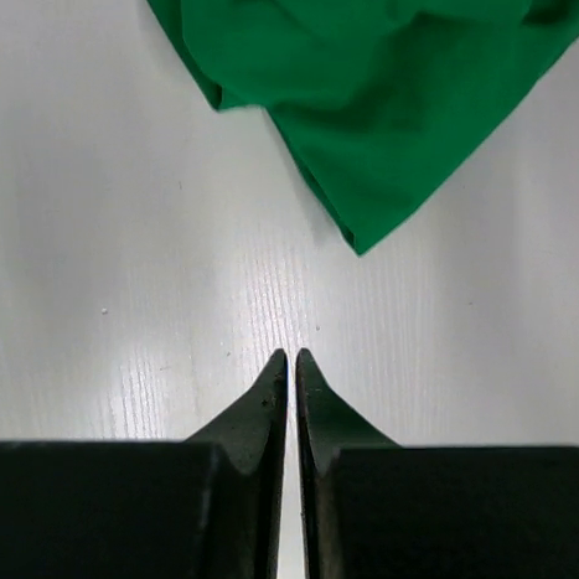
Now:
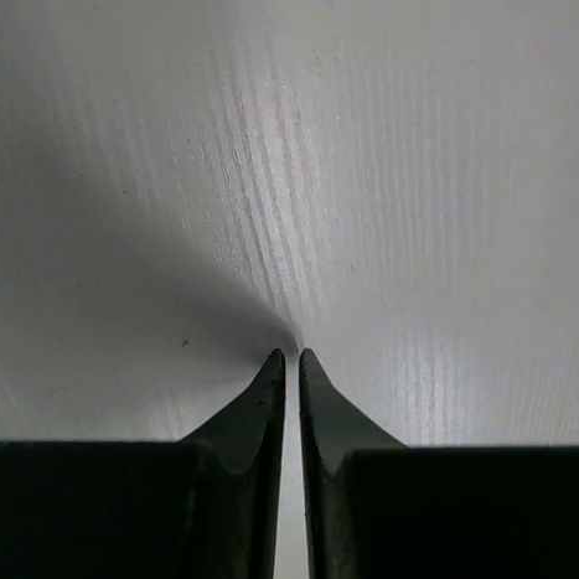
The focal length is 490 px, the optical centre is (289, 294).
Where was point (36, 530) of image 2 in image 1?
on the gripper
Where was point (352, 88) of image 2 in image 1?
[318, 241]
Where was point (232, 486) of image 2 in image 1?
on the gripper
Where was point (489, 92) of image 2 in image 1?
[385, 248]
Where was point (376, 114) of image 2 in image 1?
[329, 253]
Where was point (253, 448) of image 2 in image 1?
on the gripper
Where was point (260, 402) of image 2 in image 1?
on the gripper
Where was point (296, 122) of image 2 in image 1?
[292, 253]
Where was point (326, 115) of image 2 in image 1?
[305, 251]
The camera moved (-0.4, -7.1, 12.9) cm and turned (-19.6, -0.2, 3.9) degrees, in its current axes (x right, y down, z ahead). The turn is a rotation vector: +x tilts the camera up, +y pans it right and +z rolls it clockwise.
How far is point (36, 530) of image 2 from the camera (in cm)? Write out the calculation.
Same point in image 1: it moves with the camera, so can't triangulate
Estimated depth ~ 3.2 cm
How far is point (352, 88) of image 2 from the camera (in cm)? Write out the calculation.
Same point in image 1: (318, 241)
Lens distortion: small
Without the rotation = (318, 241) rotated by (19.6, 0.2, -3.9) degrees = (313, 55)
Disparity in x = 313 - 352 = -39 px
Pixels from centre = 313 - 289 = 24 px
Depth = (focal length * move right - pixels from centre * move ahead) / disparity = (490 * (-0.4) - 24 * 12.9) / (-39) = (-196 - 309.6) / (-39) = -505.6 / (-39) = 13.0 cm
